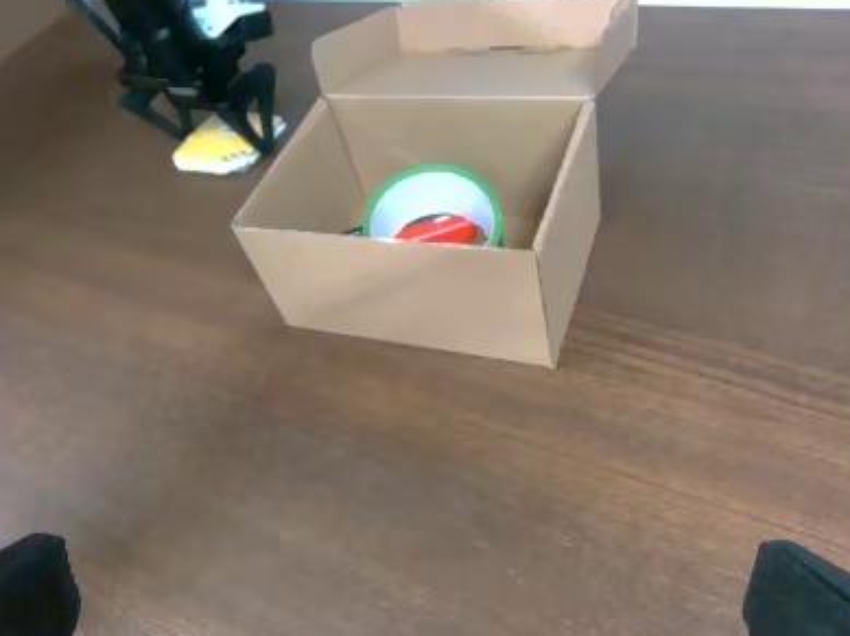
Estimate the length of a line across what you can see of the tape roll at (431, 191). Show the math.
Actual size ≈ 8.5 cm
Edge pixels: (371, 198), (500, 207)
Size in the image = sqrt((500 - 371)^2 + (207 - 198)^2) = 129 px
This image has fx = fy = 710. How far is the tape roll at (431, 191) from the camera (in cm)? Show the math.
Depth = focal length * actual size / size in the image = 710 * 8.5 / 129 = 46.8 cm
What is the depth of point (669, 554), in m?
0.343
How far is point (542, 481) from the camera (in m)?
0.383
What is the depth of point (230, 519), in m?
0.413
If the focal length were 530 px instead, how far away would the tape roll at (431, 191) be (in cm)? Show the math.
Depth = focal length * actual size / size in the image = 530 * 8.5 / 129 = 34.9 cm
